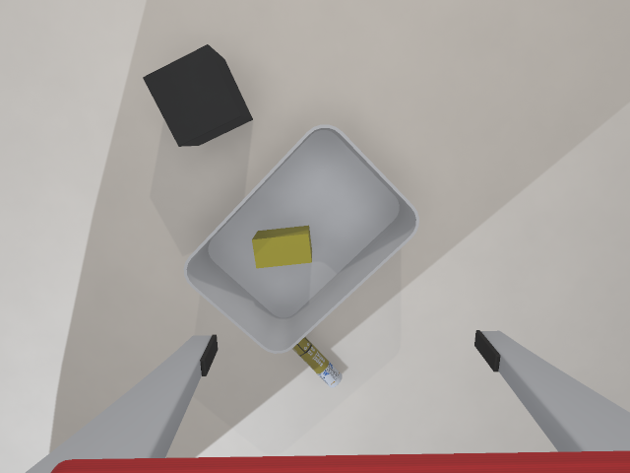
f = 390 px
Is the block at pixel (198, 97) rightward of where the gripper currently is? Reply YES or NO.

NO

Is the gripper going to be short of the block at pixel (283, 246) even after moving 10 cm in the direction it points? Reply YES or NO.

YES

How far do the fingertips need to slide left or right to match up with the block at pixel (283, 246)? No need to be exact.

Just about 4 cm to the left.

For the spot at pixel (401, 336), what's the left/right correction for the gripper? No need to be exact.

Probably 8 cm to the right.

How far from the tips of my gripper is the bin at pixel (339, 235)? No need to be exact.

Roughly 25 cm.

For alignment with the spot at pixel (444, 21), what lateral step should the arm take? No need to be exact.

Probably 10 cm to the right.

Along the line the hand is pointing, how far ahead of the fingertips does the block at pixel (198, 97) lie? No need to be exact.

Approximately 20 cm.

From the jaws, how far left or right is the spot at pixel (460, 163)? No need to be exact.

Best guess: 13 cm to the right.

